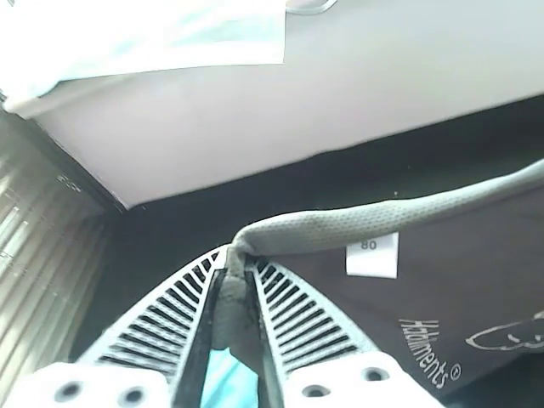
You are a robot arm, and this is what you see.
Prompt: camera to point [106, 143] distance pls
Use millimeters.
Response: 652 millimeters

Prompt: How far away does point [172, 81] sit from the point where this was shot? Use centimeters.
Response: 56.9 centimeters

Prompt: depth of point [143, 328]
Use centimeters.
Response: 9.3 centimeters

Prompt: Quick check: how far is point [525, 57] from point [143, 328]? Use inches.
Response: 24.4 inches

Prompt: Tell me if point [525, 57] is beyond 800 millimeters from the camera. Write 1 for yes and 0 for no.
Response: 0

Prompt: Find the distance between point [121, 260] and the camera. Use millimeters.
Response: 712 millimeters

